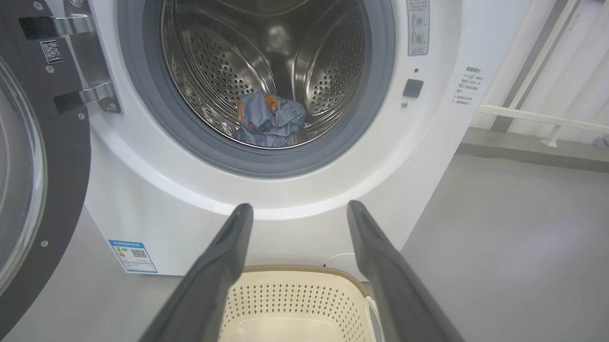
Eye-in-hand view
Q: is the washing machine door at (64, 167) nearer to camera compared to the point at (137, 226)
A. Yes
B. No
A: A
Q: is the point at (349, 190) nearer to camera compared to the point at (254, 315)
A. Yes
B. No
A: A
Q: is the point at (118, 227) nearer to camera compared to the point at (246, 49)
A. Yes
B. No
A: A
